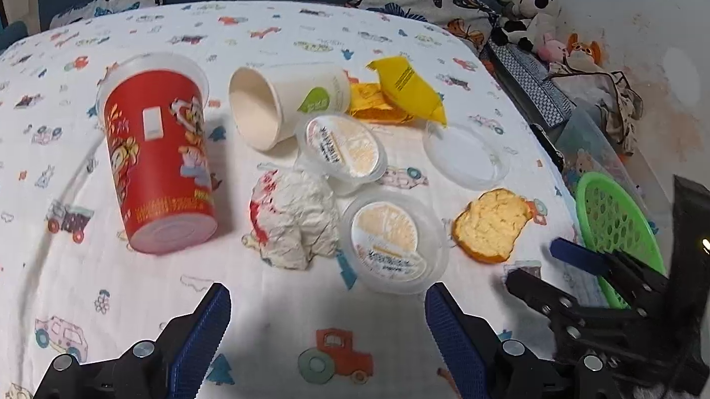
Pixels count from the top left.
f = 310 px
If the robot picked up the printed cloth @ <277, 342>, it would carry it to the yellow wrapper @ <407, 86> by moving it to the right in the frame.
Vertical direction of the crumpled wrapper @ <294, 217> from the yellow wrapper @ <407, 86> in the frame: down
To be horizontally centred in the photo, the bread slice would need to move left.
In terms of distance from the viewer, the yellow wrapper @ <407, 86> is, compared with the printed cloth @ <277, 342>, farther.
Moving the bread slice over to the crumpled wrapper @ <294, 217> requires a horizontal shift in the frame to the left.
